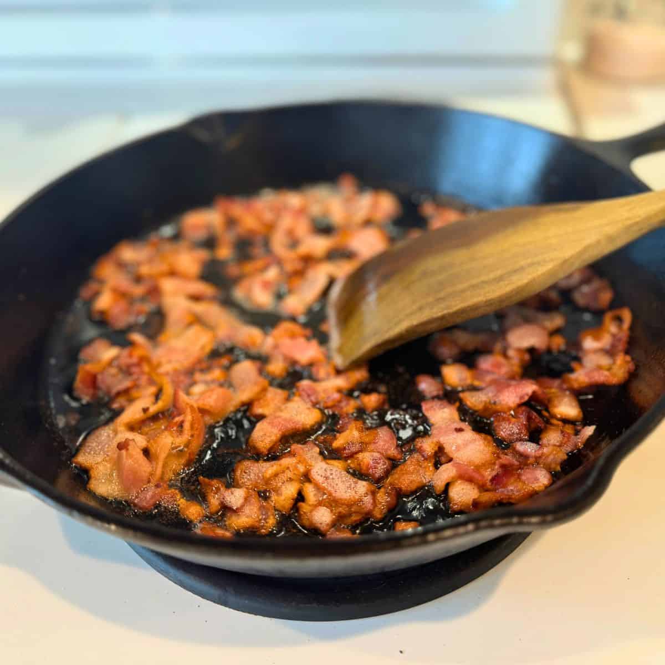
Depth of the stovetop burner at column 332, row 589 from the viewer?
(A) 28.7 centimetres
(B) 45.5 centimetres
B
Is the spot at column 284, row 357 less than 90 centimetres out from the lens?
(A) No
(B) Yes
B
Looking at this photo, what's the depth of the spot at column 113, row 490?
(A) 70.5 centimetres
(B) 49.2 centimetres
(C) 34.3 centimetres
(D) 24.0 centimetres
B
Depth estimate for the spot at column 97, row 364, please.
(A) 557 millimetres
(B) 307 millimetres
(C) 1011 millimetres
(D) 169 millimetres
A
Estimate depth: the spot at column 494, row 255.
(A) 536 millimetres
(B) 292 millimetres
A
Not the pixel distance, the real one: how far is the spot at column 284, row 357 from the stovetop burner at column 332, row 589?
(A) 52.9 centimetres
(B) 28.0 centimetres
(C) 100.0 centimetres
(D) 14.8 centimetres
D
